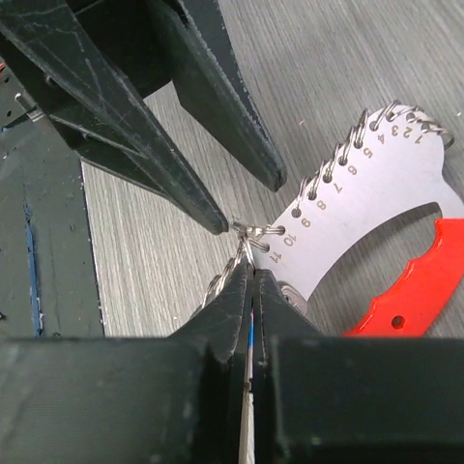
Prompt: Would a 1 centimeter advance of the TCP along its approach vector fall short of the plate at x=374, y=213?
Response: yes

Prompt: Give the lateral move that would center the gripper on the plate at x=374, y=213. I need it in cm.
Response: right 5.4 centimeters

